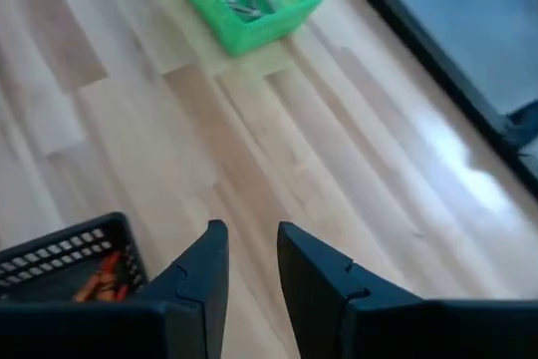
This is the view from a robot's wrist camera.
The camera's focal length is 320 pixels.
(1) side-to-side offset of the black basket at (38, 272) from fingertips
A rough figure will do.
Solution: 14 cm to the left
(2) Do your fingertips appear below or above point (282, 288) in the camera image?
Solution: above
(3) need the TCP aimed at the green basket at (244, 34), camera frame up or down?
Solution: up
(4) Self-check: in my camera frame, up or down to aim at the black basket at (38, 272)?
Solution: down
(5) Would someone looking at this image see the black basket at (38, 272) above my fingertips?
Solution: no
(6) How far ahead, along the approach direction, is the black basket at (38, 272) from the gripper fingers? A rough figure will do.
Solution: about 9 cm
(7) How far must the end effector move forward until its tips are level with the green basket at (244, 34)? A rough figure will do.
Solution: about 22 cm
